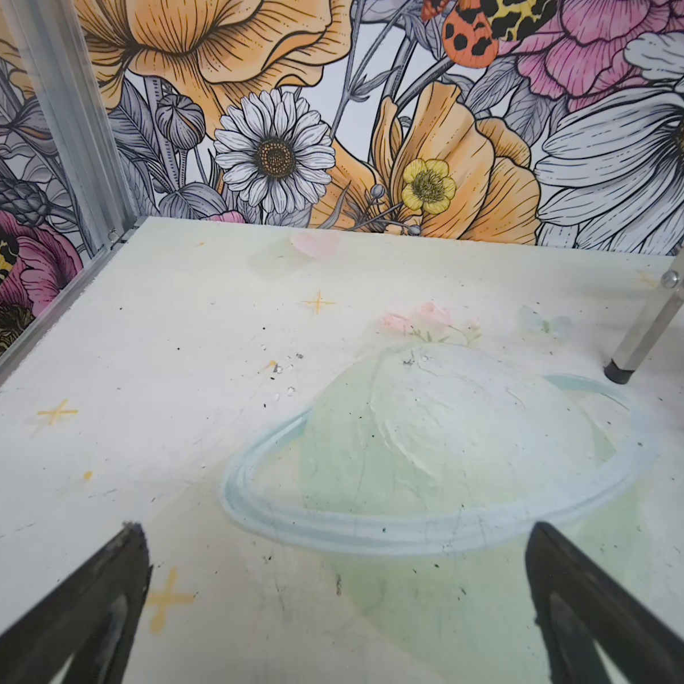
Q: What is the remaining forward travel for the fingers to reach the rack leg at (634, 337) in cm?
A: around 17.0 cm
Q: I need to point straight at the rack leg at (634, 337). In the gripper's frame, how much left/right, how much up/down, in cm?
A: right: 20.6 cm, then down: 3.5 cm
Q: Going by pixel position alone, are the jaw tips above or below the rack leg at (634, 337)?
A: below
